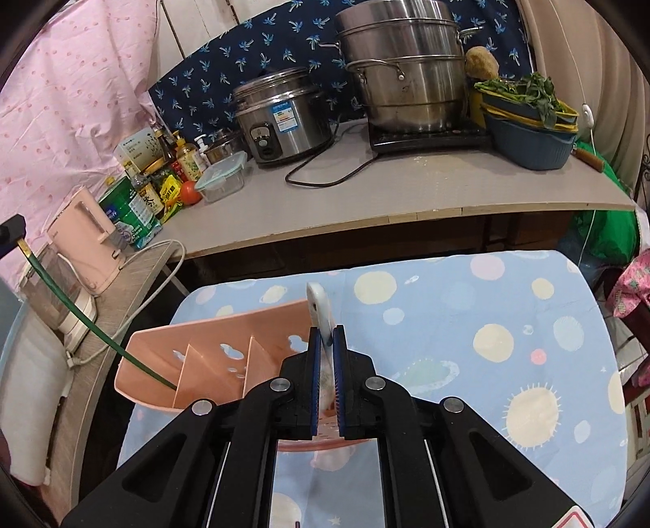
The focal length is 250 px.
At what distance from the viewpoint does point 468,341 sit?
0.740 feet

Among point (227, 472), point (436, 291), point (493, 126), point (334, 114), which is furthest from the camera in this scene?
point (334, 114)

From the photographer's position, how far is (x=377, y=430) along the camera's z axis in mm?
63

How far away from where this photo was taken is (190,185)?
649 mm

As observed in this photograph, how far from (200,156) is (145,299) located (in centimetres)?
59.8

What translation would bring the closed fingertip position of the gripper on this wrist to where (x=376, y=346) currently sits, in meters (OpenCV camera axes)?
(0.053, 0.043, 0.130)

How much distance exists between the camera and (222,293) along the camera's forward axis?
409mm

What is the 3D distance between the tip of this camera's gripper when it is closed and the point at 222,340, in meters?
0.09

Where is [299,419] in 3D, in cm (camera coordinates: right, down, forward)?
(-0.8, 4.4, 6.6)

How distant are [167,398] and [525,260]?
44.8cm

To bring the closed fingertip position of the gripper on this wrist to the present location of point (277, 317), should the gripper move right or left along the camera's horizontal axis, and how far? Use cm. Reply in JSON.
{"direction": "left", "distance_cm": 3.1}

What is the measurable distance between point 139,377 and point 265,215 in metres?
0.37

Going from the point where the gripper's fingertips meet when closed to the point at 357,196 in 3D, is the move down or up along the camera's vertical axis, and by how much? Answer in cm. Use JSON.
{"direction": "up", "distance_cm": 16.8}

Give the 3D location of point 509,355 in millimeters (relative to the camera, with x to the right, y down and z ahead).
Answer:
(186, 84, 197)

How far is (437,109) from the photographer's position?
0.40 m

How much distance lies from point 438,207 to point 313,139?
1.376 ft

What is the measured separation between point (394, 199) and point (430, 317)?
0.691 ft

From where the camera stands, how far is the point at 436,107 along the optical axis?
15.69 inches

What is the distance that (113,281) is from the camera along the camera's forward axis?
1.549 feet

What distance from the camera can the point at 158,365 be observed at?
7.36 inches

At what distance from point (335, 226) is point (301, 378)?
32.4 centimetres

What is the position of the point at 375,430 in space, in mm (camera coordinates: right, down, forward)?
(15, 47, 63)

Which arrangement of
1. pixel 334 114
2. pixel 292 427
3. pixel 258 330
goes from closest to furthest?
pixel 292 427, pixel 258 330, pixel 334 114

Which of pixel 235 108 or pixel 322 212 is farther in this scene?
pixel 235 108

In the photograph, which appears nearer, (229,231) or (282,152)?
(229,231)

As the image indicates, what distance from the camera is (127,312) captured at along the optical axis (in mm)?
350
